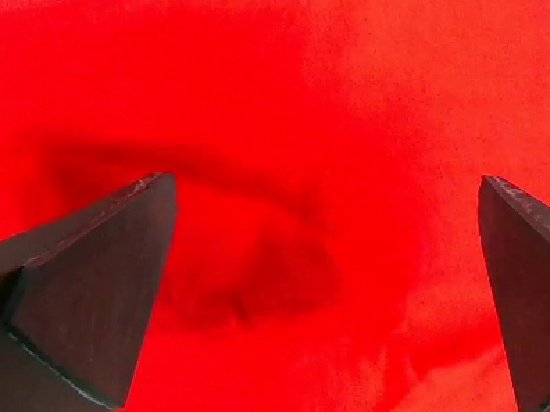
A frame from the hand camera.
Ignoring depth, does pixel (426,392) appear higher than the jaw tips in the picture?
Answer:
no
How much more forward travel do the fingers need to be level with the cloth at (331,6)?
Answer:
8.7 cm
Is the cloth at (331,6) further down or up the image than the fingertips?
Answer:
up
